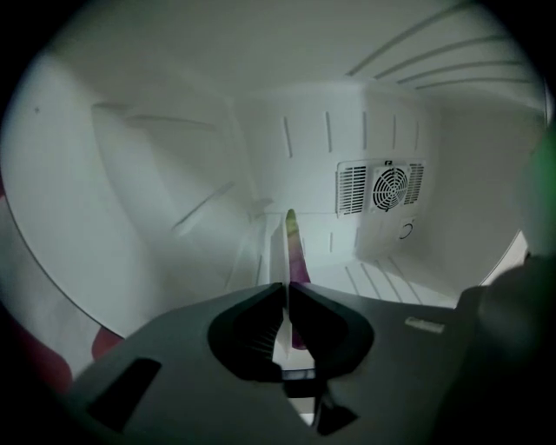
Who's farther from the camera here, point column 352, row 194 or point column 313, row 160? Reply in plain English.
The more distant is point column 352, row 194.
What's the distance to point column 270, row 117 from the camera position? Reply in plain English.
Its depth is about 157 mm.
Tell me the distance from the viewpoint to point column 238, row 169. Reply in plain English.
Point column 238, row 169 sits about 169 mm away.
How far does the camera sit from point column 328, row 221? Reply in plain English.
252 mm or so.
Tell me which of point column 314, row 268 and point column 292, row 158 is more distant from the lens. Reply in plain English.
Looks like point column 314, row 268.
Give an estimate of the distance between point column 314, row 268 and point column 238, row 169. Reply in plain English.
The distance is about 274 mm.
